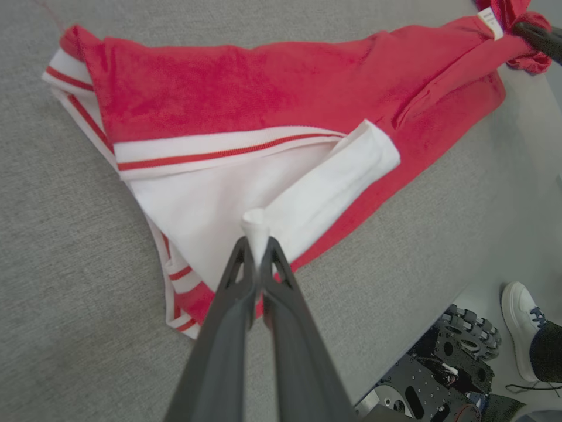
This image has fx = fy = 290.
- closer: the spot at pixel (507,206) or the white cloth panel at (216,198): The white cloth panel at (216,198)
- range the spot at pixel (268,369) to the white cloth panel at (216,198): 117 millimeters
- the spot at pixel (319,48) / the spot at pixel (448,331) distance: 545 millimeters
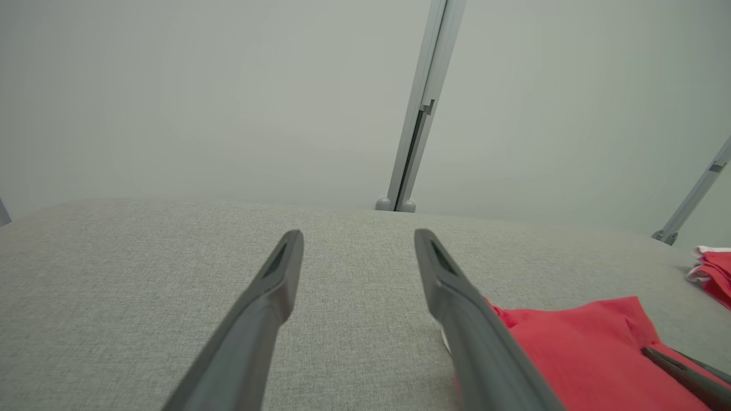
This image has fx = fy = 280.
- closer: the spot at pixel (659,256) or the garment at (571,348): The garment at (571,348)
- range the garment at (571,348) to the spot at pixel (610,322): 76 millimeters
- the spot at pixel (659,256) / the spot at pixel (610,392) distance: 479 millimeters
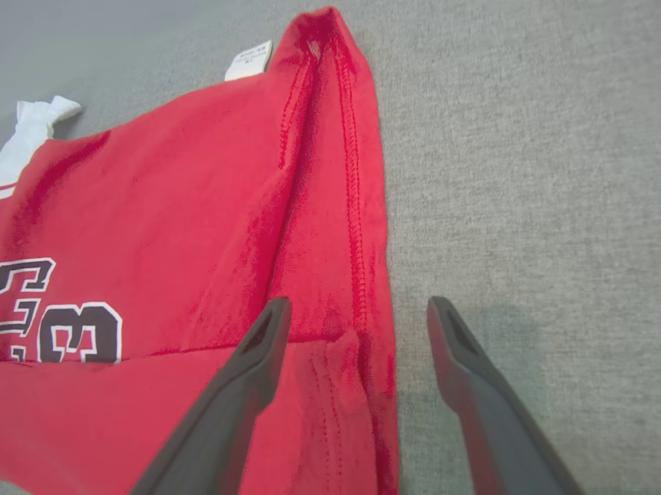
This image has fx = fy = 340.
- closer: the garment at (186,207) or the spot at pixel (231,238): The spot at pixel (231,238)
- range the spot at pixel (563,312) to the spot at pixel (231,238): 133 millimeters
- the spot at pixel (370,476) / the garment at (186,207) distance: 149 millimeters
